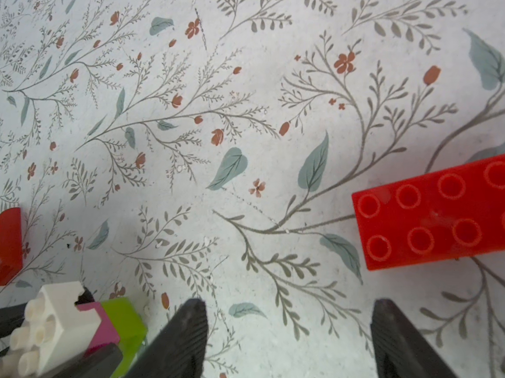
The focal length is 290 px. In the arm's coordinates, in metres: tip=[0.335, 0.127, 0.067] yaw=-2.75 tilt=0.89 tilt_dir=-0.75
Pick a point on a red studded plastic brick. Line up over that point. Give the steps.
Red studded plastic brick: at (462, 211)
Where the gripper would land: (343, 297)
Gap right in the picture ≈ 0.056 m
Gap up in the picture ≈ 0.033 m
Picture right, in the arm's axes = (cos(yaw), sin(yaw)) = (cos(-2.75), sin(-2.75)) = (-0.924, -0.382)
Picture up, in the arm's axes = (-sin(yaw), cos(yaw)) = (0.382, -0.924)
Move = gap right · picture right + gap up · picture up = 0.056 · (-0.924, -0.382) + 0.033 · (0.382, -0.924) = (-0.039, -0.052) m
Target = tip + move = (0.335, 0.127) + (-0.039, -0.052) = (0.296, 0.075) m
Distance to move = √((-0.039)² + (-0.052)²) = 0.065 m
Already lined up (within 0.02 m)? 0.065 ≥ 0.02, so no
